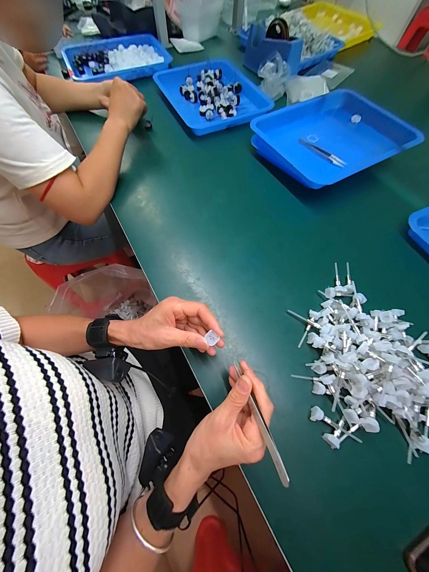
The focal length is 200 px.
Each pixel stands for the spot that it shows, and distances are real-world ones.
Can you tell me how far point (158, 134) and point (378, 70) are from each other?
0.939 meters

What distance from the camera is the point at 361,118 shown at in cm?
55.6

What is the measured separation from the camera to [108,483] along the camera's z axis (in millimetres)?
206

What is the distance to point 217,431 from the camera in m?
0.215

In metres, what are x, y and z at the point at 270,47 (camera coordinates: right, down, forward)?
(0.171, -0.751, 0.671)

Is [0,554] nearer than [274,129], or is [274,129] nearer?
[0,554]

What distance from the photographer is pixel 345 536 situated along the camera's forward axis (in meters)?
0.246

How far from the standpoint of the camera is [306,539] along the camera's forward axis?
0.241m

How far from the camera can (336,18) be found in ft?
2.941

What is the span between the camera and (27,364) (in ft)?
0.679

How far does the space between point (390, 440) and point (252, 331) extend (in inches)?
9.11

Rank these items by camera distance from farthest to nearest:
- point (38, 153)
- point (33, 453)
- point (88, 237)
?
point (88, 237) → point (38, 153) → point (33, 453)

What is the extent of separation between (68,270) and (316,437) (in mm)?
843

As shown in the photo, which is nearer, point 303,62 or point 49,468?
point 49,468

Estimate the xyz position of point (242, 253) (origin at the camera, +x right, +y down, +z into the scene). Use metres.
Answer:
(0.052, -0.062, 0.397)

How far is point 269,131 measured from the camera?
0.525 metres

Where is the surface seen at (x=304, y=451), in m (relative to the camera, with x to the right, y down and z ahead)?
(0.121, 0.226, 0.275)

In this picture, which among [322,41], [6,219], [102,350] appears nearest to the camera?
[102,350]

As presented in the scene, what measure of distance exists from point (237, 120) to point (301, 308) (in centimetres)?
54.5

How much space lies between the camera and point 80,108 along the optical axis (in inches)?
22.70

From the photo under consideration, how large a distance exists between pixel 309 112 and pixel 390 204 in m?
0.316

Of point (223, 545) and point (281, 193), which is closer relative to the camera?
point (281, 193)

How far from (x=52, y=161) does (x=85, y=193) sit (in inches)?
2.51
